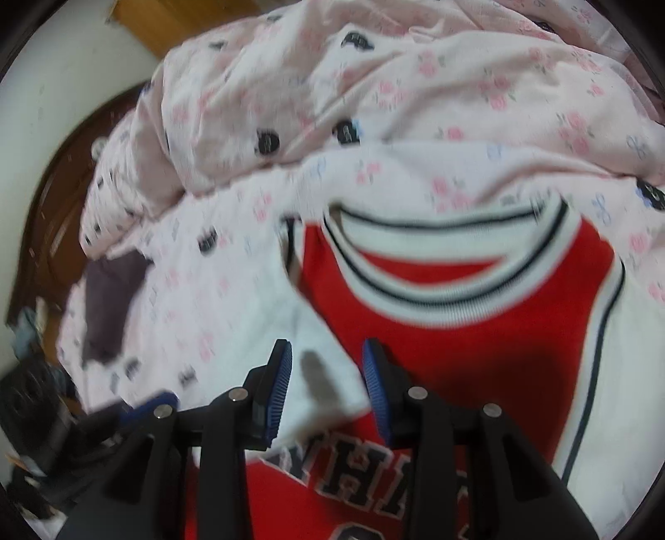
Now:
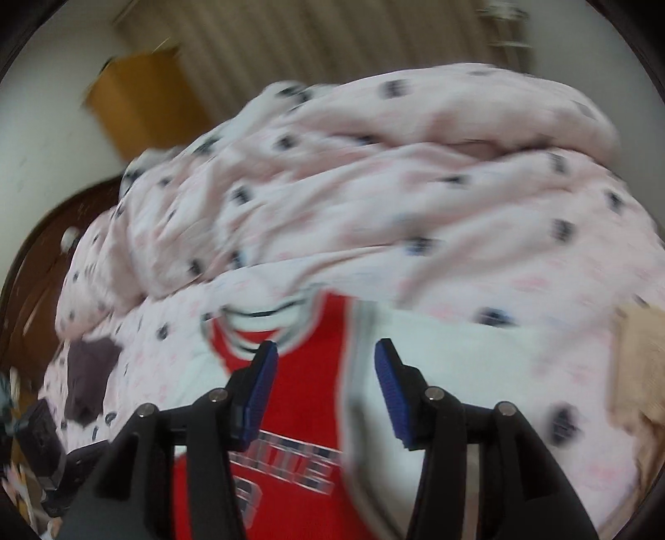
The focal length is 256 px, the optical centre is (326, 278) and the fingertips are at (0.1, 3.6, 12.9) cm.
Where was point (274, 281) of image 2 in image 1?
[443, 173]
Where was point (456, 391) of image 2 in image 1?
out of view
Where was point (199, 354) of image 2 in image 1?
[271, 284]
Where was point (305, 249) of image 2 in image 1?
[501, 134]
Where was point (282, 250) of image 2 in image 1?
[452, 124]
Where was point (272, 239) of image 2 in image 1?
[425, 104]
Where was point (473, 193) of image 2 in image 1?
out of view
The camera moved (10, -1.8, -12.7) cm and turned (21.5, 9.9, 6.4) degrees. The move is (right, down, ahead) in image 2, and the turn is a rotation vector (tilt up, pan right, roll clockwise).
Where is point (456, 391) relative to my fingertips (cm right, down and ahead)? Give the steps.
In image 1: out of view, so can't triangulate
Depth ≈ 15.5 cm
Right of the camera ≈ 9.5 cm
Down from the camera ≈ 8.2 cm
From the fingertips = (right, down, depth) - fingertips = (9.5, 8.2, 15.5) - (0.1, 3.6, 12.9) = (9.4, 4.6, 2.6) cm
Would closing now pinch that exact spot? no
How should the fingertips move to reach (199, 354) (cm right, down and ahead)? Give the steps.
In image 1: (271, 284)
Lens distortion: too large to triangulate
Depth ≈ 28.0 cm
Right of the camera ≈ -15.8 cm
Down from the camera ≈ 9.5 cm
From the fingertips = (right, down, depth) - fingertips = (-15.8, 9.5, 28.0) - (0.1, 3.6, 12.9) = (-15.9, 5.9, 15.1) cm
Would closing now pinch that exact spot? no
